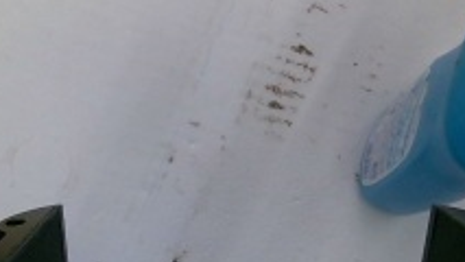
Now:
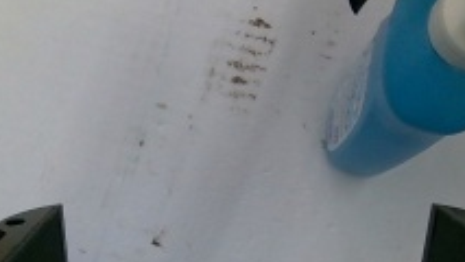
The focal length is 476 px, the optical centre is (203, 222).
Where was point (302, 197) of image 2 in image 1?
[330, 230]
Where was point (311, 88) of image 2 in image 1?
[348, 119]
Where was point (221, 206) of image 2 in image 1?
[247, 231]
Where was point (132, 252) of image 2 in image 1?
out of view
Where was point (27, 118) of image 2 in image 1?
[56, 124]
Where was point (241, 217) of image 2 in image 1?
[266, 244]
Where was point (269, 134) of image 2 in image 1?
[302, 162]
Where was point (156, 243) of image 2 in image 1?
out of view
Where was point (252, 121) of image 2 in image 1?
[285, 147]
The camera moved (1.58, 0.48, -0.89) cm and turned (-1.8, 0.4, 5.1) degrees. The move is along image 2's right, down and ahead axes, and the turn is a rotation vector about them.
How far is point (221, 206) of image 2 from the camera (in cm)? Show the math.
Match in image 1: (247, 231)
Lens distortion: small
Without the rotation = (247, 231) rotated by (1.8, -0.4, -5.1) degrees = (244, 212)
Disparity in x = 244 - 221 = 23 px
Pixels from centre = 244 - 203 = 41 px
Depth = (focal length * move right - pixels from centre * move ahead) / disparity = (476 * 1.58 - 41 * (-0.89)) / 23 = (752.08 - (-36.49)) / 23 = 788.57 / 23 = 34.3 cm
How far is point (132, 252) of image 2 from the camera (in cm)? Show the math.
Match in image 1: out of view, so can't triangulate
Estimated depth ≈ 35.7 cm
